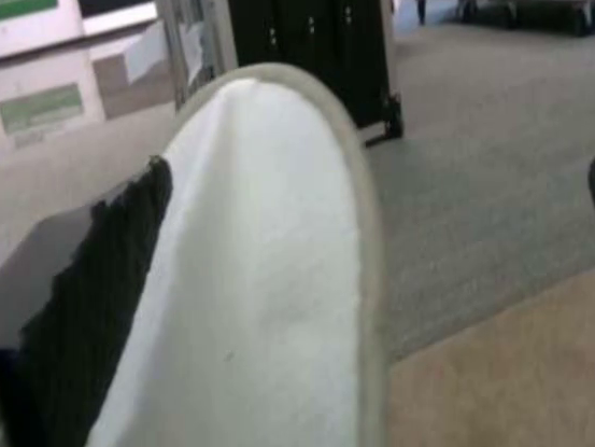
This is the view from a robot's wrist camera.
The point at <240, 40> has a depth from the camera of 129.9 cm.
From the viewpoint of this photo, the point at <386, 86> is 142.4 cm away.
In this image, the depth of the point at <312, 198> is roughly 13.4 cm.
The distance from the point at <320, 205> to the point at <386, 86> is 134.3 cm.
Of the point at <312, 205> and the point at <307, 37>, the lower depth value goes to the point at <312, 205>.
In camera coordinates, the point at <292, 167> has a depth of 13.7 cm.
